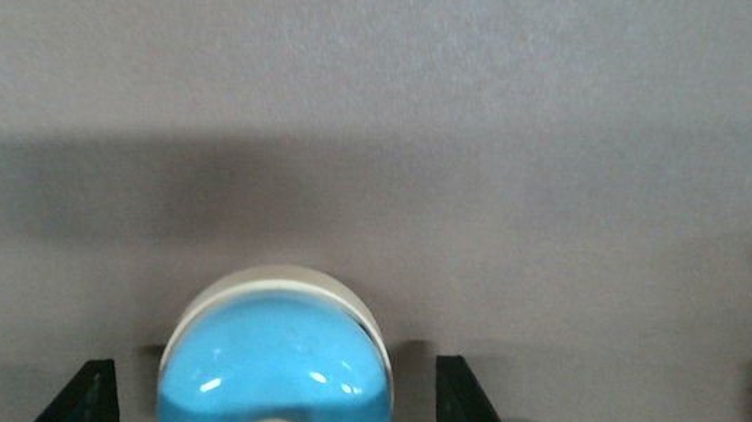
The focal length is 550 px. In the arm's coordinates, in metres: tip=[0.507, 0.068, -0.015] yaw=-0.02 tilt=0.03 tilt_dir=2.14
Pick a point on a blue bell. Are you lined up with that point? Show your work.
Blue bell: at (277, 380)
Spot straight below the gripper: (276, 368)
Gap right in the image ≈ 0.004 m
Gap up in the image ≈ 0.018 m (measured parallel to the ground, though from here the point appears below the landing spot)
Image right, in the arm's axes = (cos(yaw), sin(yaw)) = (cos(-0.02), sin(-0.02)) = (1.000, -0.020)
Image up, in the arm's axes = (-sin(yaw), cos(yaw)) = (0.020, 1.000)
Move = gap right · image right + gap up · image up = 0.004 · (1.000, -0.020) + 0.018 · (0.020, 1.000) = (0.004, 0.018) m
Goal = tip + move = (0.507, 0.068) + (0.004, 0.018) = (0.511, 0.086) m
Distance to move = √(0.004² + 0.018²) = 0.018 m
Lined up (within 0.02 m)? 0.018 < 0.02, so yes
